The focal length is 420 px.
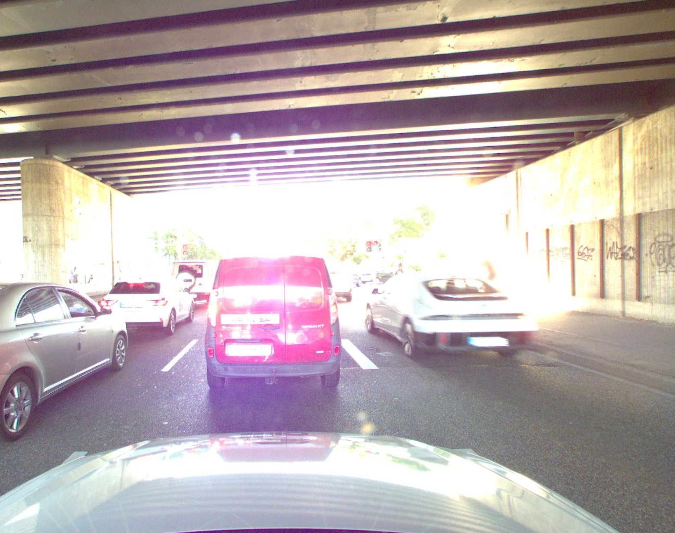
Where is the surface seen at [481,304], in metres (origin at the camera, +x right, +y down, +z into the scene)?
(2.08, 0.57, 6.88)

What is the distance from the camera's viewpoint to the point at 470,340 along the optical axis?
21.4 feet

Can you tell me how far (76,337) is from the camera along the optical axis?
4.57m

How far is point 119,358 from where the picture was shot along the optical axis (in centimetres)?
608

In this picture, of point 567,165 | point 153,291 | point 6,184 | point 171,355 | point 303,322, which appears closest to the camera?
point 303,322

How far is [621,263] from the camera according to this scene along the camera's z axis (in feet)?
38.1

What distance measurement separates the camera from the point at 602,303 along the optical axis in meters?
12.2

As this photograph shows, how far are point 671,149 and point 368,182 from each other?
34.8 feet

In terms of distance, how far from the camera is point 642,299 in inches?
434

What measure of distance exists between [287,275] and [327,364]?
1.20 meters

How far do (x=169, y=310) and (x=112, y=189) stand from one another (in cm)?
1123

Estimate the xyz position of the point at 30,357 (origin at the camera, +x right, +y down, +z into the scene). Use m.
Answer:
(-2.95, 0.85, 3.58)

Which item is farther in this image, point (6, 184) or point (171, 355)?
point (6, 184)

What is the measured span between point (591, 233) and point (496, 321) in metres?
7.40

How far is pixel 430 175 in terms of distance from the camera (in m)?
19.1

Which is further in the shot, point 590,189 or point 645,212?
point 590,189

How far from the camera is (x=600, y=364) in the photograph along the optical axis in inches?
275

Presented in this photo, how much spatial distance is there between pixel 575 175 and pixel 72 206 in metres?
14.9

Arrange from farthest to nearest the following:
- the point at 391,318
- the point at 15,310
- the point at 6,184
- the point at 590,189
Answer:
the point at 6,184 → the point at 590,189 → the point at 391,318 → the point at 15,310

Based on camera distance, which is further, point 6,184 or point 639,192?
point 6,184

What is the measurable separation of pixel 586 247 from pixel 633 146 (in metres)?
2.69

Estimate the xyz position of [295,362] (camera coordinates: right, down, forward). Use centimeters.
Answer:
(-57, 116, 512)

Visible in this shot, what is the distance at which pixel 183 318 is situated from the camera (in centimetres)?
1118
